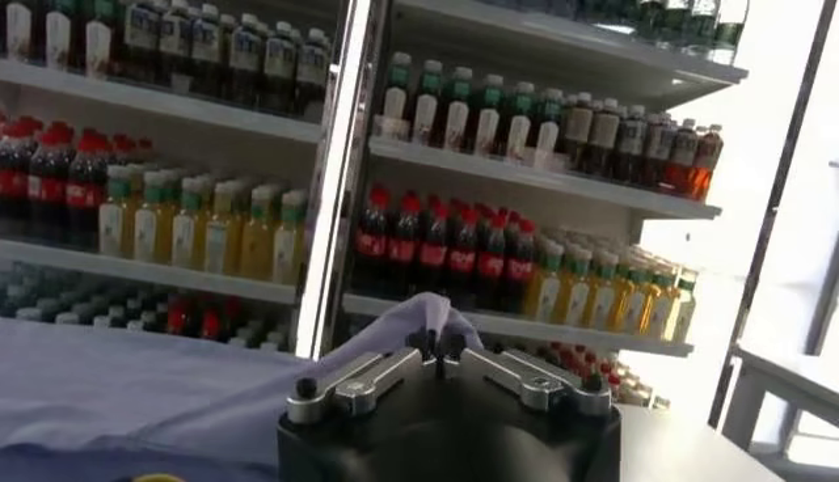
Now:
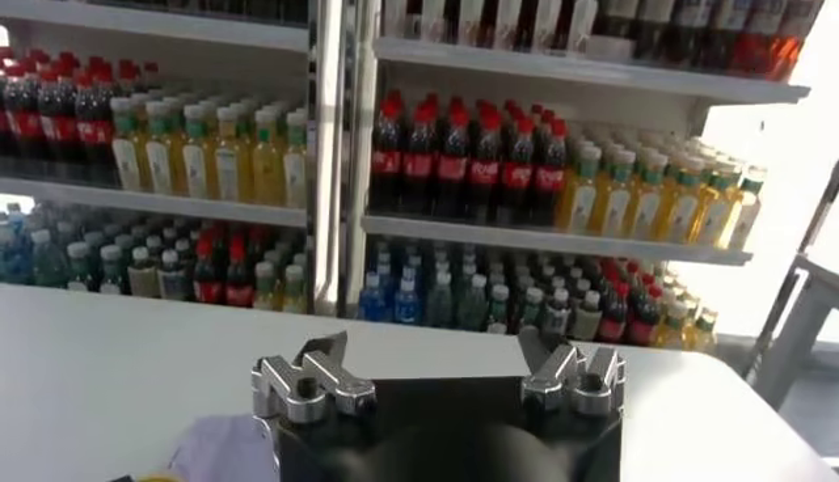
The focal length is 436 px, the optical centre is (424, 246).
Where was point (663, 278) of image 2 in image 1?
[617, 370]
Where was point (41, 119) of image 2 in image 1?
[28, 179]
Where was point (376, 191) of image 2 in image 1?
[361, 273]
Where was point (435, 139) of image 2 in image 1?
[418, 228]
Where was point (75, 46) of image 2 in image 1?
[68, 118]
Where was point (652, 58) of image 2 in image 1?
[601, 175]
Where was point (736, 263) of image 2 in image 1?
[680, 354]
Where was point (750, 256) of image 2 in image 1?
[691, 347]
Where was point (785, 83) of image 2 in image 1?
[703, 203]
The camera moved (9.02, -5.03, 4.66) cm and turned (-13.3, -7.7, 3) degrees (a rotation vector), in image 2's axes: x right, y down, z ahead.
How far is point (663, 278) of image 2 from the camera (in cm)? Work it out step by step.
In image 1: (617, 370)
Lens distortion: small
With the camera's turn undone = (617, 370) rotated by (13.3, 7.7, -3) degrees = (687, 258)
Disparity in x = 687 - 663 = 24 px
Pixels from centre = 687 - 424 = 263 px
Depth = (focal length * move right - pixels from centre * move ahead) / disparity = (436 * 9.02 - 263 * 4.66) / 24 = (3932.72 - 1225.58) / 24 = 2707.14 / 24 = 112.8 cm
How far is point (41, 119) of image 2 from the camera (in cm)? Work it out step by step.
In image 1: (28, 179)
Lens distortion: small
With the camera's turn undone = (28, 179) rotated by (13.3, 7.7, -3) degrees = (101, 102)
Disparity in x = 101 - 41 = 60 px
Pixels from centre = 101 - 424 = -323 px
Depth = (focal length * move right - pixels from centre * move ahead) / disparity = (436 * 9.02 - (-323) * 4.66) / 60 = (3932.72 - (-1505.18)) / 60 = 5437.9 / 60 = 90.6 cm
